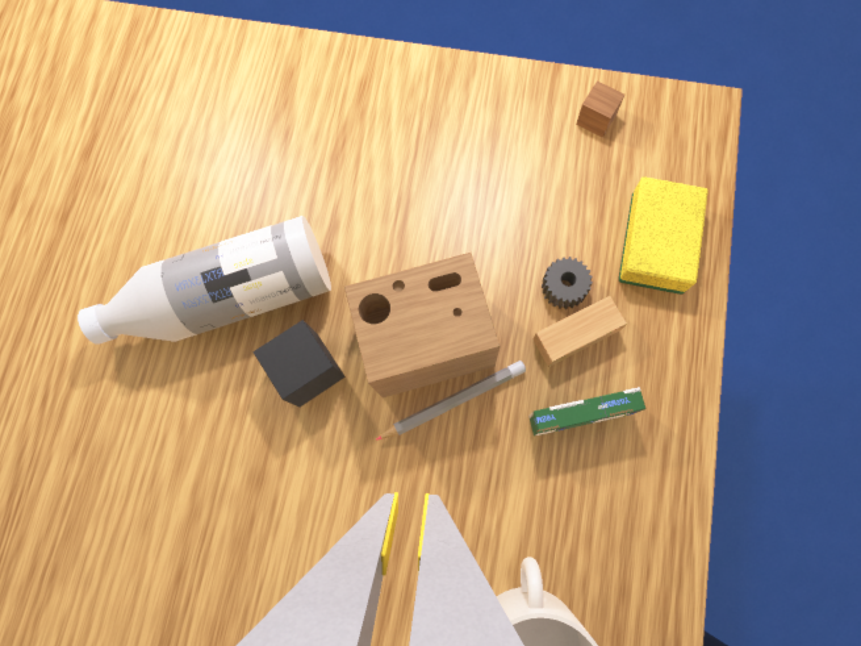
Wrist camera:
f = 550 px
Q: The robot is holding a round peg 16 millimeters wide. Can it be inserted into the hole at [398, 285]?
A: no
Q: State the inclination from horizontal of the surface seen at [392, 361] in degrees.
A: 0°
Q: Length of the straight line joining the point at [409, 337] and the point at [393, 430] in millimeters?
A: 90 millimeters
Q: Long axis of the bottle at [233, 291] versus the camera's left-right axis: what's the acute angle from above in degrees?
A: 18°
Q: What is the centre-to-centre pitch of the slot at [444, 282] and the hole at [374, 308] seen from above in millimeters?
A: 56 millimeters
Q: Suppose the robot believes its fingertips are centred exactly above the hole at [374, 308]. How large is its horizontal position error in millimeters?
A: 139 millimeters
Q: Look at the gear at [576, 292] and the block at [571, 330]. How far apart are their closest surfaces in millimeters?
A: 9 millimeters
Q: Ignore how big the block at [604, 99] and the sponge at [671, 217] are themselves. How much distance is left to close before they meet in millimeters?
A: 62 millimeters
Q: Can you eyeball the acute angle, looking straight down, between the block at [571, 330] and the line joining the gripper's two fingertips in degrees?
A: 28°
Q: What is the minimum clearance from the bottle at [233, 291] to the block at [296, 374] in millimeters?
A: 24 millimeters
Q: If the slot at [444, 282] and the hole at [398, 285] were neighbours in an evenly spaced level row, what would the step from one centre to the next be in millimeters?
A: 34 millimeters
